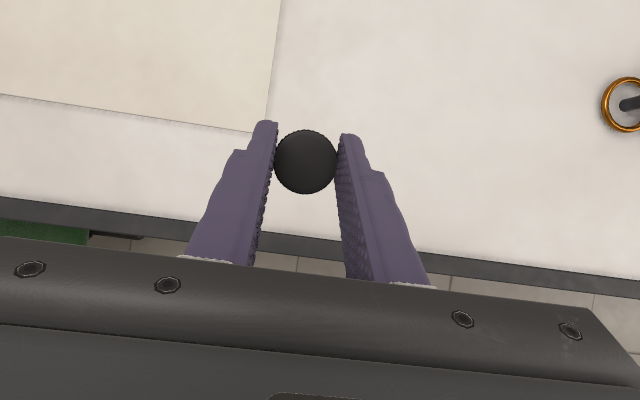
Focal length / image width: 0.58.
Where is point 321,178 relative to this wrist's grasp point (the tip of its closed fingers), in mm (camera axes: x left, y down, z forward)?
(-8, 17, -9)

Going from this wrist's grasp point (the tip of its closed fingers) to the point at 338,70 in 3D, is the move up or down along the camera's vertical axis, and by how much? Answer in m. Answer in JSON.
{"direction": "up", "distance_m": 0.157}

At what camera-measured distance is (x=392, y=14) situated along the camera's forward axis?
0.544m

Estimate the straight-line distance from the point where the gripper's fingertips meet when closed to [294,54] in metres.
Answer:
0.375

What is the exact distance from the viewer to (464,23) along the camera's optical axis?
1.817ft

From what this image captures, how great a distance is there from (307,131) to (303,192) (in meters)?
0.032

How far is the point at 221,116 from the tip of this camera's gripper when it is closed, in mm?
357

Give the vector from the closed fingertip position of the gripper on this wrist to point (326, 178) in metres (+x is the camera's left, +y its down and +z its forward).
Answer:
(-0.011, 0.017, -0.008)

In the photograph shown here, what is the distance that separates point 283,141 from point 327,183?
0.103 feet

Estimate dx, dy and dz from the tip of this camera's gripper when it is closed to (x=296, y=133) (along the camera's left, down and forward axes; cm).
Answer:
(0.5, -0.5, -1.4)

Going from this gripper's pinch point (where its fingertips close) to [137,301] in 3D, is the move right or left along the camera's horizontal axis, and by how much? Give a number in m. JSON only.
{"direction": "left", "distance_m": 0.025}

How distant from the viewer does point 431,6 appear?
1.799 feet

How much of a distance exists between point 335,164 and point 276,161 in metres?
0.031

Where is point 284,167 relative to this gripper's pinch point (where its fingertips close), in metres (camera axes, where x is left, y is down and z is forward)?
(0.011, 0.012, -0.011)

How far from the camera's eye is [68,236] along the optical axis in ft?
2.865

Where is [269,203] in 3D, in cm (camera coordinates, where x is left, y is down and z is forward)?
(7.3, 0.5, 54.1)

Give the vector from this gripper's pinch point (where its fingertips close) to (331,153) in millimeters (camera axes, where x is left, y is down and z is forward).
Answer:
(-13, 4, -10)

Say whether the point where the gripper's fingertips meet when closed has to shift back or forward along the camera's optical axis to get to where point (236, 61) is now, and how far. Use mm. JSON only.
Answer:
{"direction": "forward", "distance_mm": 318}

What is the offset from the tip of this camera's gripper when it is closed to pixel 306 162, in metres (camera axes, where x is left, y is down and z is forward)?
(0.000, 0.009, -0.011)

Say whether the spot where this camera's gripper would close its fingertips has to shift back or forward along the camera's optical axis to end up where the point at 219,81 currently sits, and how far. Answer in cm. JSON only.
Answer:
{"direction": "forward", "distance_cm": 31.8}
